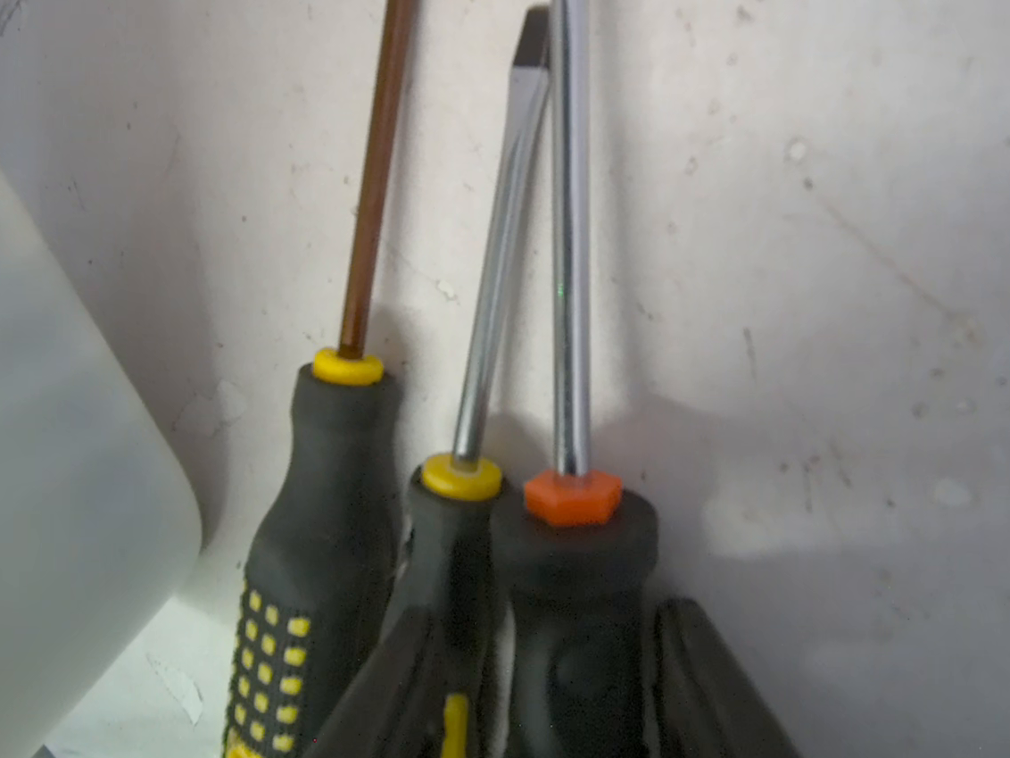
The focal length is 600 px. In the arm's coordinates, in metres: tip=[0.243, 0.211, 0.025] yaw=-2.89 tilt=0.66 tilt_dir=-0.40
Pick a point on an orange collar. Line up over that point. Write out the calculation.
Orange collar: pixel (573, 501)
Where the gripper would land: (549, 642)
Offset right in the image ≈ 0.006 m
Offset up in the image ≈ 0.024 m
Image right, in the arm's axes = (cos(yaw), sin(yaw)) = (cos(-2.89), sin(-2.89)) = (-0.969, -0.249)
Image up, in the arm's axes = (-sin(yaw), cos(yaw)) = (0.249, -0.969)
Move = offset right × image right + offset up × image up = 0.006 × (-0.969, -0.249) + 0.024 × (0.249, -0.969) = (0.000, -0.025) m
New position = tip + move = (0.243, 0.211) + (0.000, -0.025) = (0.243, 0.186) m
Distance to move = √(0.000² + (-0.025)²) = 0.025 m
Lined up already (within 0.02 m)? 0.025 ≥ 0.02, so no
